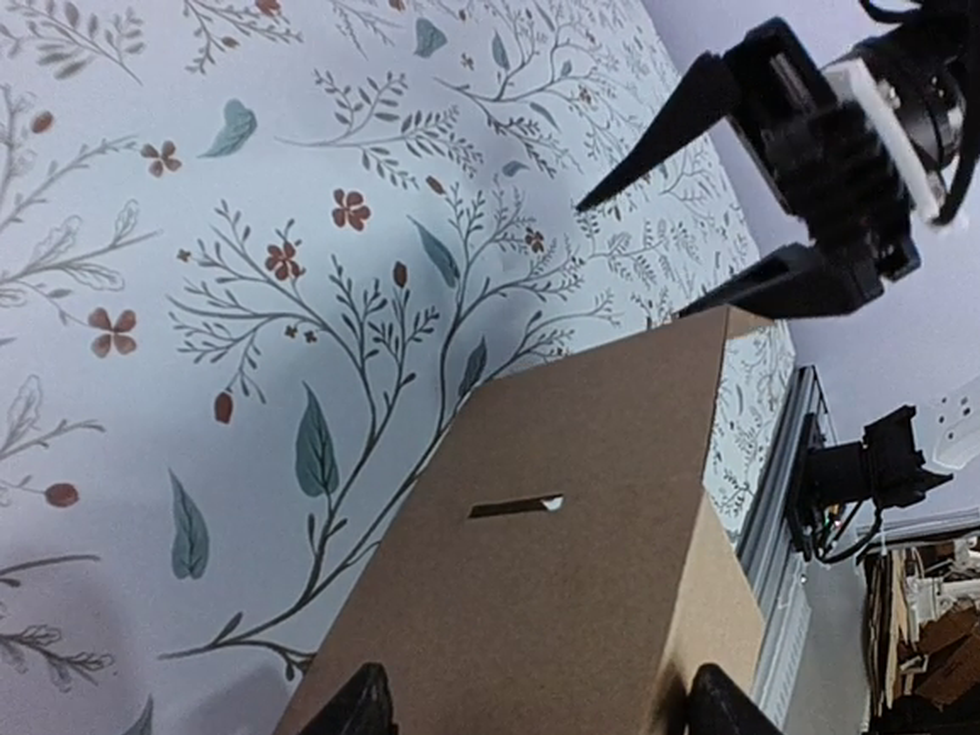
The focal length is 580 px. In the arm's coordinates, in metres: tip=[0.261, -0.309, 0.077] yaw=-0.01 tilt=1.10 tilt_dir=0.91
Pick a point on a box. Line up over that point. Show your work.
Box: at (546, 598)
Where the gripper would land: (540, 697)
Offset right in the image ≈ 0.014 m
Offset up in the image ≈ 0.018 m
Image right, in the arm's axes = (cos(yaw), sin(yaw)) = (cos(-0.01), sin(-0.01)) = (1.000, -0.010)
Image up, in the arm's axes = (-sin(yaw), cos(yaw)) = (0.010, 1.000)
Move = offset right × image right + offset up × image up = 0.014 × (1.000, -0.010) + 0.018 × (0.010, 1.000) = (0.014, 0.018) m
Goal = tip + move = (0.261, -0.309) + (0.014, 0.018) = (0.275, -0.291) m
Length of the move = √(0.014² + 0.018²) = 0.023 m
Lined up to begin with (within 0.02 m)? 0.023 ≥ 0.02, so no
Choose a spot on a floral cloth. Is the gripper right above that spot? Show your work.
Floral cloth: at (289, 221)
Where the gripper would land: (540, 697)
Offset right in the image ≈ -0.028 m
Offset up in the image ≈ 0.126 m
Image right, in the arm's axes = (cos(yaw), sin(yaw)) = (cos(-0.01), sin(-0.01)) = (1.000, -0.010)
Image up, in the arm's axes = (-sin(yaw), cos(yaw)) = (0.010, 1.000)
Move = offset right × image right + offset up × image up = -0.028 × (1.000, -0.010) + 0.126 × (0.010, 1.000) = (-0.027, 0.126) m
Goal = tip + move = (0.261, -0.309) + (-0.027, 0.126) = (0.234, -0.183) m
Length of the move = √((-0.027)² + 0.126²) = 0.129 m
Lined up (within 0.02 m)? 0.129 ≥ 0.02, so no
